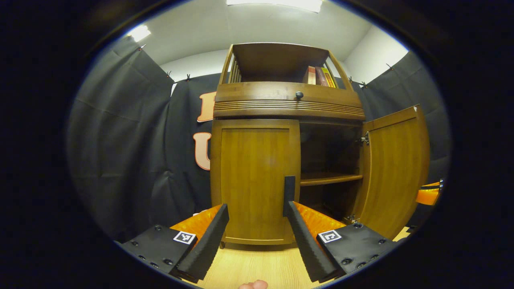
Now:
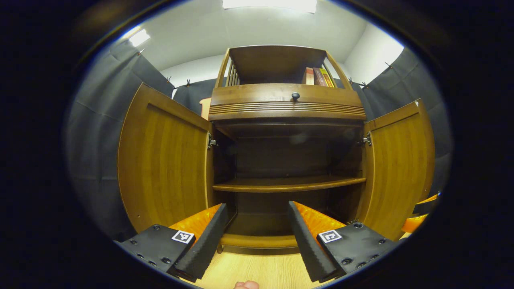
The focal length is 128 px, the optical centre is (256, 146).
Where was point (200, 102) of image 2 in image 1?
[201, 96]
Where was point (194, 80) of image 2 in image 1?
[194, 75]
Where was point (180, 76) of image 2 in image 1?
[180, 71]
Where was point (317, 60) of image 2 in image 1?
[320, 59]
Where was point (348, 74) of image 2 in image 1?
[349, 73]
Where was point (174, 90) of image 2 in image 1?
[174, 85]
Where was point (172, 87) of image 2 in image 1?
[172, 82]
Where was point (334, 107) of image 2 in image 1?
[336, 107]
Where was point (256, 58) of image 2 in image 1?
[259, 55]
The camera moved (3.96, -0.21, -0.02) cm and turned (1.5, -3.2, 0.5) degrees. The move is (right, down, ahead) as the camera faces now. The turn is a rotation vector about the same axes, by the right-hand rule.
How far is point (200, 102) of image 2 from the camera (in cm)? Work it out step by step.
In image 1: (201, 96)
Lens distortion: too large to triangulate
Estimated depth ≈ 92.7 cm
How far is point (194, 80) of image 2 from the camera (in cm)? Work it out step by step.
In image 1: (194, 75)
Lens distortion: too large to triangulate
Estimated depth ≈ 105.0 cm
